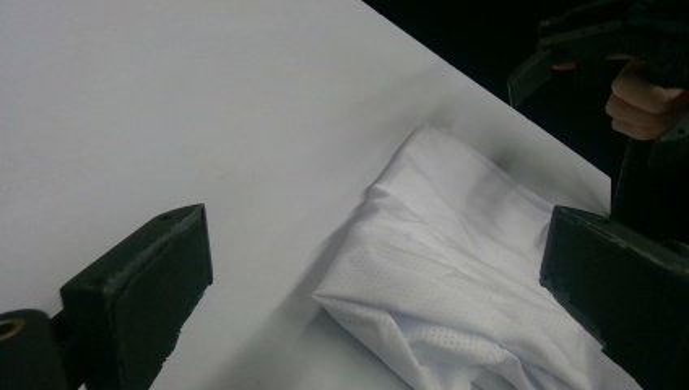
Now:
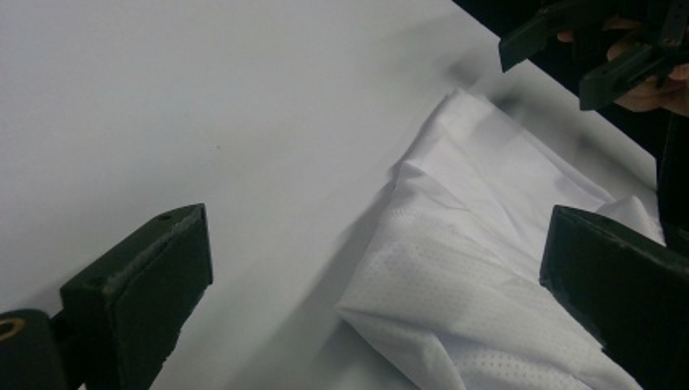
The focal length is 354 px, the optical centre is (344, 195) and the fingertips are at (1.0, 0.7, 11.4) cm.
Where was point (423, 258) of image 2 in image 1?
[380, 257]
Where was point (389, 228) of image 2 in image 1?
[355, 236]
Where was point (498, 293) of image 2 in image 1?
[439, 282]
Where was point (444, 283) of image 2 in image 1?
[396, 275]
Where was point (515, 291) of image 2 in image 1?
[454, 281]
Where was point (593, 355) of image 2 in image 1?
[513, 327]
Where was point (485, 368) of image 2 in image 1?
[427, 338]
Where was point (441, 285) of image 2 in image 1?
[393, 276]
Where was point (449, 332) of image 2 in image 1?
[399, 311]
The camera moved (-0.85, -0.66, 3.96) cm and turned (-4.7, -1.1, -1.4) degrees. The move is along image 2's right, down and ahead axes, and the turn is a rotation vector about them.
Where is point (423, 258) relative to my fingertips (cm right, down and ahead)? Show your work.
Same point in image 1: (380, 257)
Lens distortion: small
Corrected for the turn = (380, 257) rotated by (4.7, 1.1, 1.4) degrees = (385, 228)
Shift in x = 385 − 423 = -38 px
Pixels from centre = 385 − 344 = 41 px
Depth = (focal length × move right − pixels from centre × move ahead) / shift = (354 × (-0.85) − 41 × 3.96) / (-38) = (-300.9 − 162.36) / (-38) = -463.26 / (-38) = 12.2 cm
Right of the camera = (x − centre x) × depth / focal length = (423 − 344) × 12.2 / 354 = 2.7 cm
Down from the camera = (y − centre y) × depth / focal length = (258 − 195) × 12.2 / 354 = 2.2 cm
Offset = (right, down, depth) − fingertips = (2.7, 2.2, 12.2) − (1.0, 0.7, 11.4) = (1.7, 1.5, 0.8) cm
Between the fingers? maybe
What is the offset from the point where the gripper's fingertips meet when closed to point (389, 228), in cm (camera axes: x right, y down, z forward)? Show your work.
Same point in image 1: (355, 236)
Lens distortion: small
Corrected for the turn = (355, 236) rotated by (4.7, 1.1, 1.4) degrees = (361, 207)
Shift in x = 361 − 389 = -28 px
Pixels from centre = 361 − 344 = 17 px
Depth = (focal length × move right − pixels from centre × move ahead) / shift = (354 × (-0.85) − 17 × 3.96) / (-28) = (-300.9 − 67.32) / (-28) = -368.22 / (-28) = 13.2 cm
Right of the camera = (x − centre x) × depth / focal length = (389 − 344) × 13.2 / 354 = 1.7 cm
Down from the camera = (y − centre y) × depth / focal length = (228 − 195) × 13.2 / 354 = 1.2 cm
Offset = (right, down, depth) − fingertips = (1.7, 1.2, 13.2) − (1.0, 0.7, 11.4) = (0.7, 0.5, 1.8) cm
Between the fingers? no
